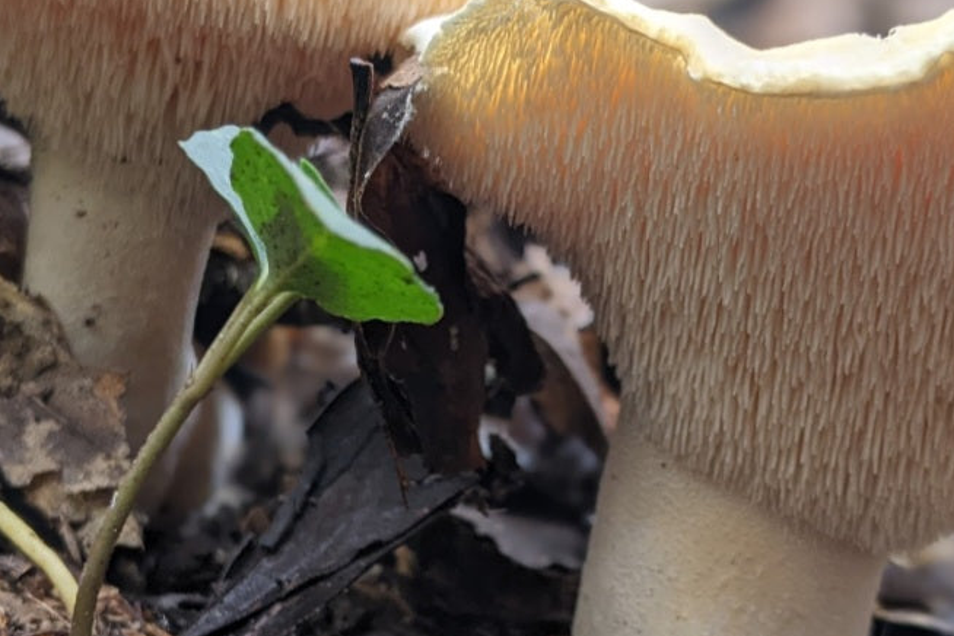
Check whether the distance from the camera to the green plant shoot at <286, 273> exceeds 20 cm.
No

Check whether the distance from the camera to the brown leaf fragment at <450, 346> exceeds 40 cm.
No

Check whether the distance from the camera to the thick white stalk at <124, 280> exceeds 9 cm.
Yes

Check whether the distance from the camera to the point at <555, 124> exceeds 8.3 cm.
Yes

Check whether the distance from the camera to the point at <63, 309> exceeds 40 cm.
No

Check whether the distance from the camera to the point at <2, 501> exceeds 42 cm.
No

